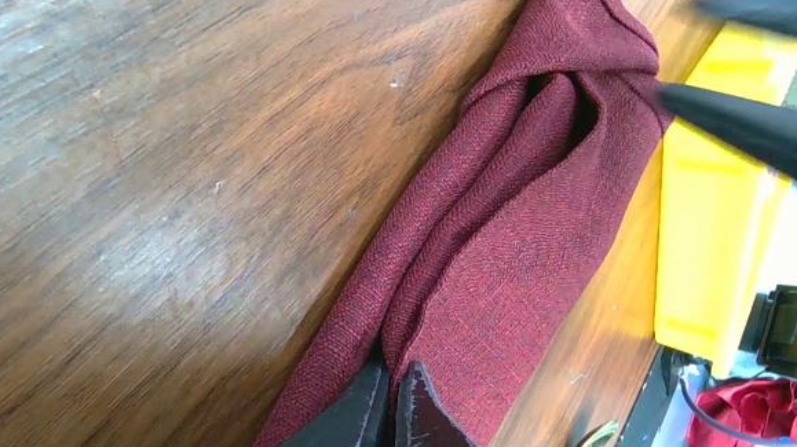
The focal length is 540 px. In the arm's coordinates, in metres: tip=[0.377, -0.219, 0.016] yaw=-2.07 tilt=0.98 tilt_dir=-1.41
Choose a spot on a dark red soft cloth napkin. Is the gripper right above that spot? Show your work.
Dark red soft cloth napkin: at (496, 235)
Spot straight below the gripper: (370, 359)
Gap right in the picture ≈ 0.032 m
Gap up in the picture ≈ 0.033 m
Picture right, in the arm's axes = (cos(yaw), sin(yaw)) = (cos(-2.07), sin(-2.07)) = (-0.479, -0.878)
Picture up, in the arm's axes = (-sin(yaw), cos(yaw)) = (0.878, -0.479)
Move = gap right * picture right + gap up * picture up = 0.032 * (-0.479, -0.878) + 0.033 * (0.878, -0.479) = (0.014, -0.044) m
Goal = tip + move = (0.377, -0.219) + (0.014, -0.044) = (0.391, -0.263) m
Distance to move = sqrt(0.014^2 + (-0.044)^2) = 0.046 m
Lined up (within 0.02 m)? 0.046 >= 0.02, so no
